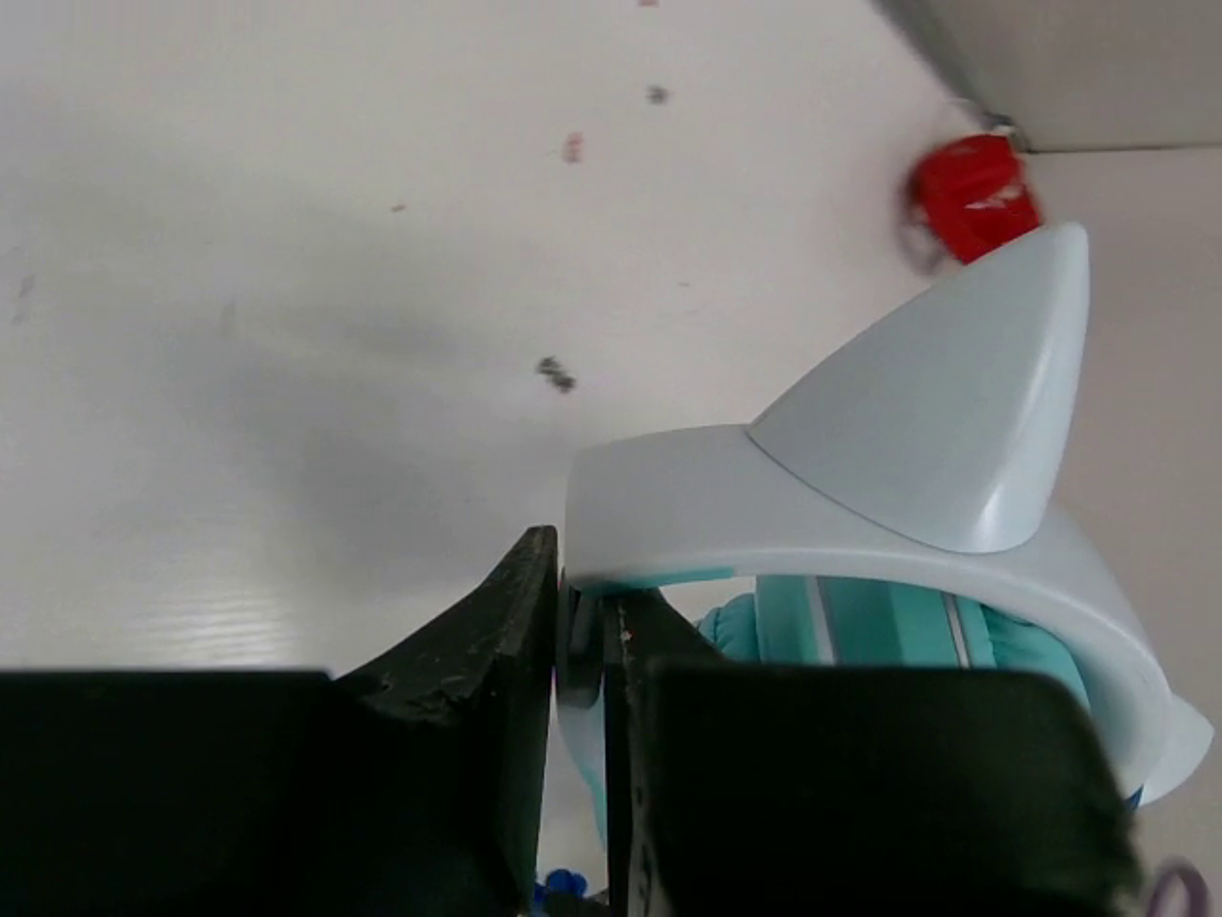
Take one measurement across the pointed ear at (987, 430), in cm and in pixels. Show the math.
Physical span ≈ 3.7 cm
Endpoints: (899, 308), (1043, 508)
Span in pixels = √((1043 - 899)² + (508 - 308)²) = 246 px
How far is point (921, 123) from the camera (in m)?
0.631
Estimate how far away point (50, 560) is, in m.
0.273
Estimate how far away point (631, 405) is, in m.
0.468
